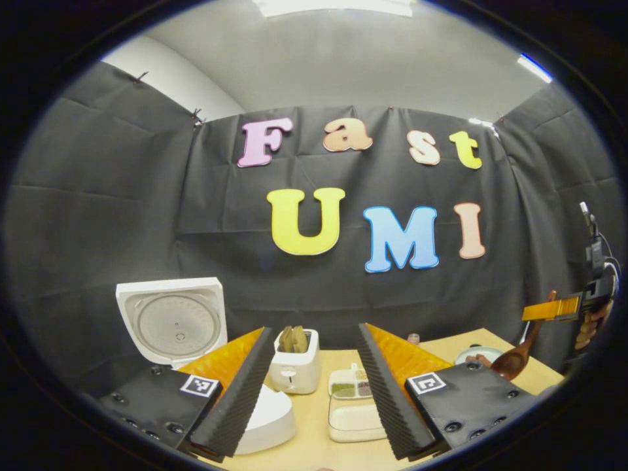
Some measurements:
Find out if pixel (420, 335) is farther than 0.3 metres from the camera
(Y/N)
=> Y.
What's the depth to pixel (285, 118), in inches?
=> 40.8 inches.
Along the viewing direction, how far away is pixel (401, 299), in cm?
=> 86.2 centimetres.
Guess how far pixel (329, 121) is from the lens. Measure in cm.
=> 102.1 centimetres.
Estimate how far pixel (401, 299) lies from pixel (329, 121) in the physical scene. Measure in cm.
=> 112.9 centimetres.
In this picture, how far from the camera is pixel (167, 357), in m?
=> 0.309 metres.
